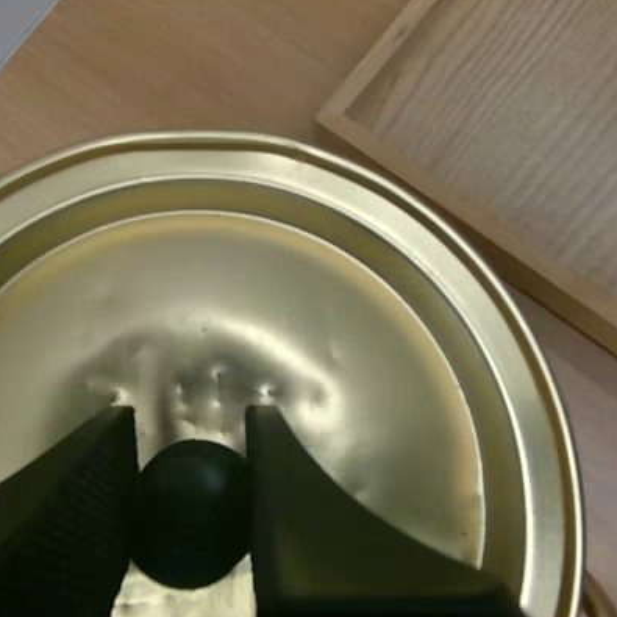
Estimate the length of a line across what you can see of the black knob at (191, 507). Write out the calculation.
Actual size: about 2.7 cm
Edge pixels: (191, 439), (191, 588)
Size in the image = 588 - 439 = 149 px
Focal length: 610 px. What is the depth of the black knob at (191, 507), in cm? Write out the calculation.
Distance from the camera = focal length * actual size / size in the image = 610 * 2.7 / 149 = 11.1 cm
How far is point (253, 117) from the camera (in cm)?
26.2
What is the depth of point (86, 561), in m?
0.094
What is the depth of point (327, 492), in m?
0.083
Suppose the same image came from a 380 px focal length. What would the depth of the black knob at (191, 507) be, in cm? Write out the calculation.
Distance from the camera = focal length * actual size / size in the image = 380 * 2.7 / 149 = 6.9 cm
